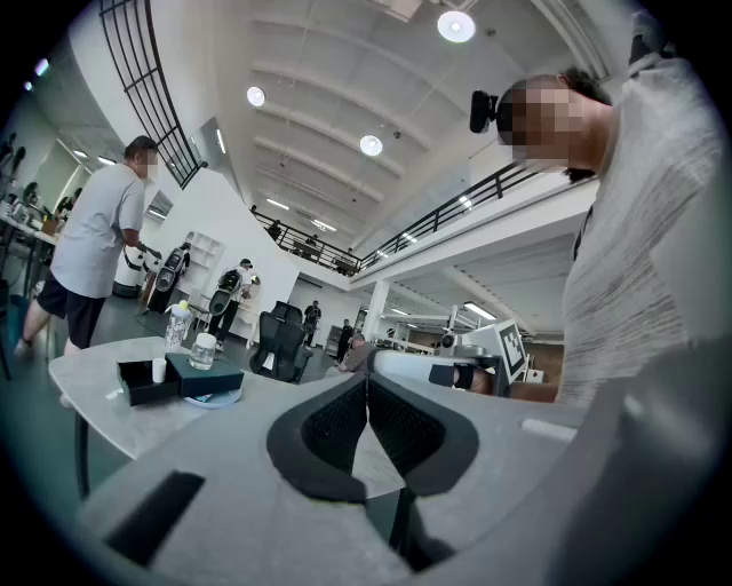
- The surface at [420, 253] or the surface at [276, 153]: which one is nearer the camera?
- the surface at [420, 253]
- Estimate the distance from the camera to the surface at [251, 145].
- 4.42 m
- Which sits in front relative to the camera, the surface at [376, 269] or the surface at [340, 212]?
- the surface at [376, 269]
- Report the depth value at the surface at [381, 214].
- 5.63 m
